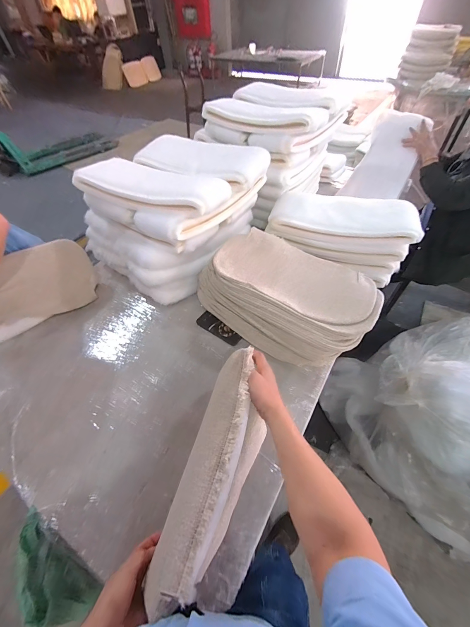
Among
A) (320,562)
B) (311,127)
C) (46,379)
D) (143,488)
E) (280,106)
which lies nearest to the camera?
(320,562)

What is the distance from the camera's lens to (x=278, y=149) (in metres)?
0.97

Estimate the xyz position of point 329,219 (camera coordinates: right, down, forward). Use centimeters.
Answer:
(32.1, -31.9, 93.0)

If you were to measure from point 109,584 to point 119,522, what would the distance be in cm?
18.9

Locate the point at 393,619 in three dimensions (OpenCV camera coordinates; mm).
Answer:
(136, 263, 232)

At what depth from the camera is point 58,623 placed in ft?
2.01

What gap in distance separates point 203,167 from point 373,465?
1310mm

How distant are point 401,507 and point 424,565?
19.7cm

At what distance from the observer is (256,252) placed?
2.789ft

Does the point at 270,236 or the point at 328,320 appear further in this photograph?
the point at 270,236

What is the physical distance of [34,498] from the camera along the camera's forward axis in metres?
0.62

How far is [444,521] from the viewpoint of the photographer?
35.49 inches

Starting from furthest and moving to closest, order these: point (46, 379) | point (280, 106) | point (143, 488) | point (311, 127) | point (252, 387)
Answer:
point (280, 106) > point (311, 127) > point (46, 379) > point (143, 488) > point (252, 387)

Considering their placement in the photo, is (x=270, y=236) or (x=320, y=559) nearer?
(x=320, y=559)

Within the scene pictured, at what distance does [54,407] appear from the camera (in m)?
0.76

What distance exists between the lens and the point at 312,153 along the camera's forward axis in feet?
3.67

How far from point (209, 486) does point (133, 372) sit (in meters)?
0.48

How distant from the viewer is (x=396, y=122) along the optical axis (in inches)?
49.86

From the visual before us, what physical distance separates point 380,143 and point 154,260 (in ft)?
4.03

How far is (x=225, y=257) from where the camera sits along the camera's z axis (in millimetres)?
814

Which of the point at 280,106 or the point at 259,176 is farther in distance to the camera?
the point at 280,106

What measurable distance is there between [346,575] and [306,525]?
0.328ft

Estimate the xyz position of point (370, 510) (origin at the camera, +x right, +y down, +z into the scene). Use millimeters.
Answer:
(592, 861, 1186)
